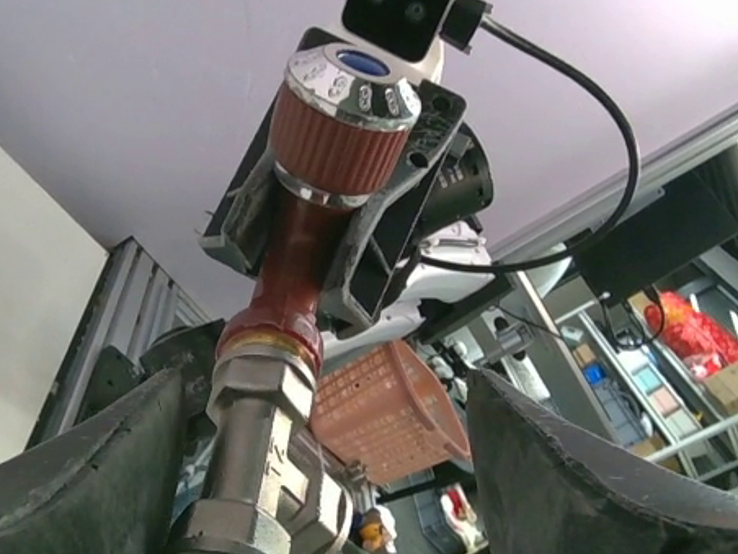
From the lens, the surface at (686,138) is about 82 centimetres away.
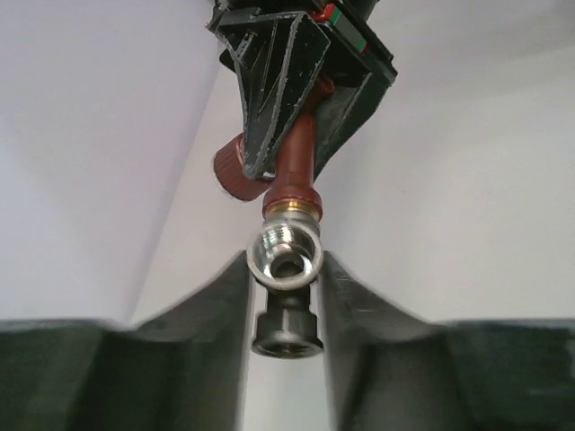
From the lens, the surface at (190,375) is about 6 centimetres away.
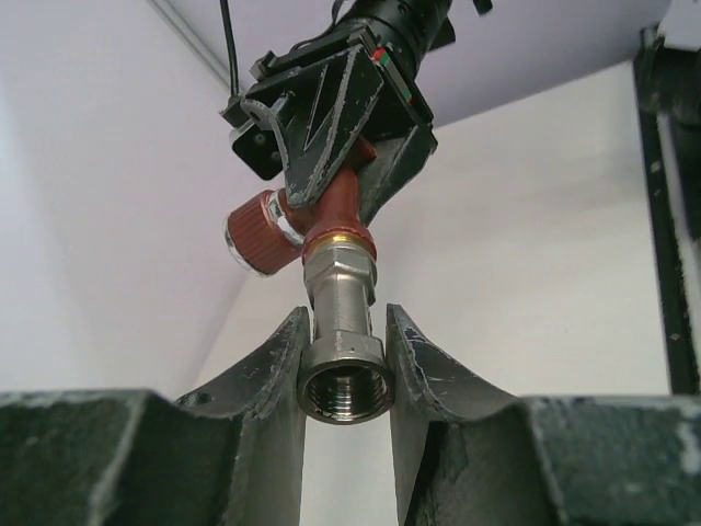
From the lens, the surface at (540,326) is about 46 centimetres away.
